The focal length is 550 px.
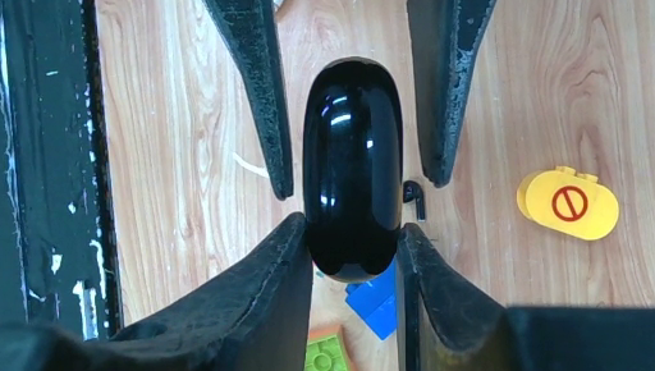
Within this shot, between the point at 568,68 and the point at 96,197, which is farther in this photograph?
the point at 96,197

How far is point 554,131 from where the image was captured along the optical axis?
1.265 ft

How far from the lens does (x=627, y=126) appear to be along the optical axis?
378 mm

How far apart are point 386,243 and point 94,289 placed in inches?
14.94

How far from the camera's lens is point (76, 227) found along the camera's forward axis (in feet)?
1.448

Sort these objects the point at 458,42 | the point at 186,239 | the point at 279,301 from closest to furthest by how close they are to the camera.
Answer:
the point at 279,301, the point at 458,42, the point at 186,239

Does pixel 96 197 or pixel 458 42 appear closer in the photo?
pixel 458 42

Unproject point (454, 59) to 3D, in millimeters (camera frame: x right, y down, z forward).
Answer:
(29, -29, 122)

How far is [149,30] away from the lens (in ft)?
1.398

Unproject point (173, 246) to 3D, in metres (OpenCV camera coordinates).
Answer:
(-0.116, 0.046, 0.431)

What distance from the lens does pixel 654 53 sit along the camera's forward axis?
1.221 ft

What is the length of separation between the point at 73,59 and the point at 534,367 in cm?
46.5

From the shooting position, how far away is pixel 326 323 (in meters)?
0.416

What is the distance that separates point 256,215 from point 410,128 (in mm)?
132

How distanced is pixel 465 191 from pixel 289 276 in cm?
31.0

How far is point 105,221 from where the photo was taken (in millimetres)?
441

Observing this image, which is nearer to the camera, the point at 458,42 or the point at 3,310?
the point at 458,42

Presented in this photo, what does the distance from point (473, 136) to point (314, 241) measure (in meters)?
0.296

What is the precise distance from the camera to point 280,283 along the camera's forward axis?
0.330 feet

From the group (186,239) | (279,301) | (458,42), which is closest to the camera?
(279,301)

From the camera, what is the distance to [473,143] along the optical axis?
395mm

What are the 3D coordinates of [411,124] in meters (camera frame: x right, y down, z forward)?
(0.063, -0.045, 0.403)

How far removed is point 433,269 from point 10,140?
431 mm
